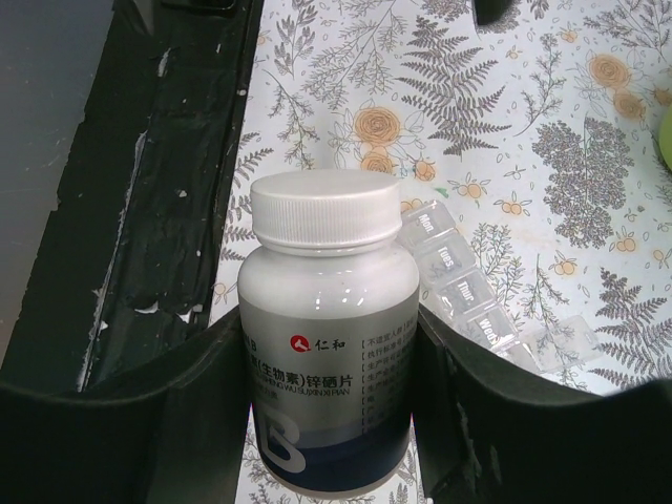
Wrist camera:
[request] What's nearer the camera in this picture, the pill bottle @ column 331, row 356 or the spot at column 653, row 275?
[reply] The pill bottle @ column 331, row 356
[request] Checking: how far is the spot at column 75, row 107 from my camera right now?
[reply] 13.4 inches
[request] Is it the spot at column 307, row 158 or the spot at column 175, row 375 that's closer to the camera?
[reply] The spot at column 175, row 375
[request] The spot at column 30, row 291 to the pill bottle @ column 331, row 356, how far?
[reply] 11.4 inches
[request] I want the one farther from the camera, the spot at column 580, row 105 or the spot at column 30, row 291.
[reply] The spot at column 580, row 105
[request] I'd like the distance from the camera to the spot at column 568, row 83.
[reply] 15.0 inches
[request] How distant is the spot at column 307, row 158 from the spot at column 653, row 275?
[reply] 11.5 inches
